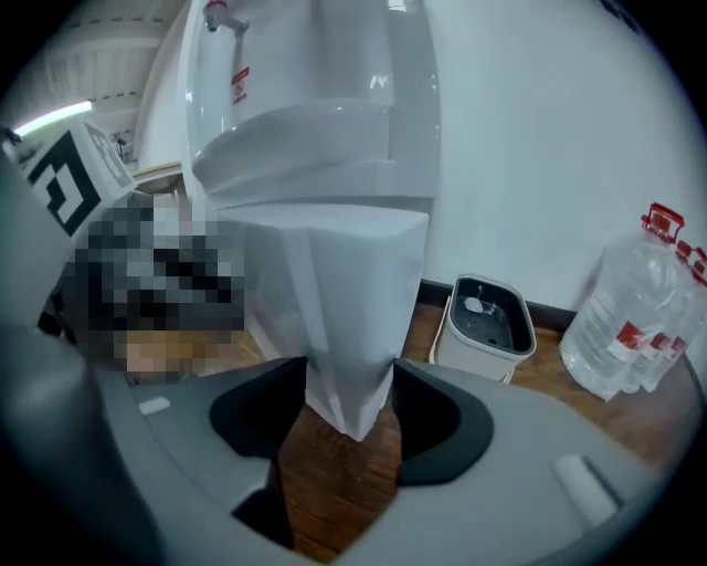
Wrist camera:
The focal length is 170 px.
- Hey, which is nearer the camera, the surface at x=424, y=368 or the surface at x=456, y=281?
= surface at x=424, y=368
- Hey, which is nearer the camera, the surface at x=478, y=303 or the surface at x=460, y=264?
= surface at x=478, y=303
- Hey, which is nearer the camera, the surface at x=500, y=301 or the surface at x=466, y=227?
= surface at x=500, y=301
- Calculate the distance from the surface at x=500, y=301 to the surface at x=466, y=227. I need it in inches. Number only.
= 8.0
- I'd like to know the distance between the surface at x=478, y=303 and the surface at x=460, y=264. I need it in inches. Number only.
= 5.4
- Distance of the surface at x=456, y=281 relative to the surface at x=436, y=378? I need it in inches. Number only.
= 13.6
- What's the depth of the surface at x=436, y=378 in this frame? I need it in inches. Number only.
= 2.4
